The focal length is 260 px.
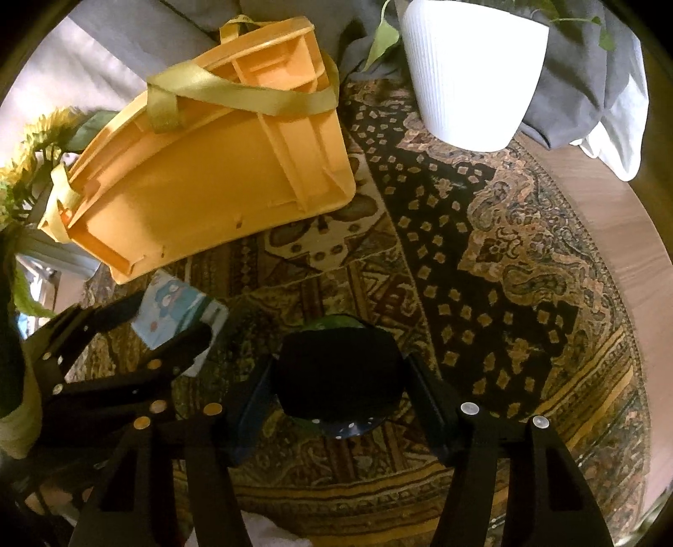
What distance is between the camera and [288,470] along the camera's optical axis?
0.134 meters

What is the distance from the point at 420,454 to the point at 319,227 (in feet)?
0.582

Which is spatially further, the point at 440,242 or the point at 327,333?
the point at 440,242

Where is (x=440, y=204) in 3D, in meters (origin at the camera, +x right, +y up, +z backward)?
(0.080, 0.068, -0.190)

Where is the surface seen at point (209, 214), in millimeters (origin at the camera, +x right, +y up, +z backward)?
(-109, 62, -190)

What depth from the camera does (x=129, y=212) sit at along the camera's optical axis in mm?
155

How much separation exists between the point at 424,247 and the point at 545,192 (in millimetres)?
146

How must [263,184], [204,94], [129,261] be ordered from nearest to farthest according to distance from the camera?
[204,94], [263,184], [129,261]

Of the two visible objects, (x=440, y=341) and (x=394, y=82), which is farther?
(x=394, y=82)

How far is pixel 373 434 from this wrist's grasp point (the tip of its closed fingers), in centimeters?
5.3

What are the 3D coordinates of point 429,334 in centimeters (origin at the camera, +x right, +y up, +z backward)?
(5.5, -2.8, -15.3)

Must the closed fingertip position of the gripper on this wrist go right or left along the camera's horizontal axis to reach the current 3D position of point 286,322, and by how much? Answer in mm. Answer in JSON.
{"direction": "left", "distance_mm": 38}

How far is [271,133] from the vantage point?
0.124 meters

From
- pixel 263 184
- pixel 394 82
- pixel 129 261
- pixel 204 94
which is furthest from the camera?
pixel 394 82

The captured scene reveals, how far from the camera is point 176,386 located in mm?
171

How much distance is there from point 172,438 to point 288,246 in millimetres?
165

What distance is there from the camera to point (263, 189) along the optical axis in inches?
7.04

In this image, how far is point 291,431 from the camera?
0.145 meters

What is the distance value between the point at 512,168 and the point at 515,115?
55 mm

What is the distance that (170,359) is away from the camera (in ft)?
0.350

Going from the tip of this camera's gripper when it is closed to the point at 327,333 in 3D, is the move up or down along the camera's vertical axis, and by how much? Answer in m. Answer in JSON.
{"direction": "up", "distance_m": 0.019}

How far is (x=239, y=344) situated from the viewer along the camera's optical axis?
0.577ft

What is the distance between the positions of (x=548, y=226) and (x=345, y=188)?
0.175m

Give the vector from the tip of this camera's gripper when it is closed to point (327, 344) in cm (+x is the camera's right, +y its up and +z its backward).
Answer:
(-0.6, 1.4, 2.7)

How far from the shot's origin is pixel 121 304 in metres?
0.140

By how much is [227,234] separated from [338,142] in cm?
11.7

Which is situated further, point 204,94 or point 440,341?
point 440,341
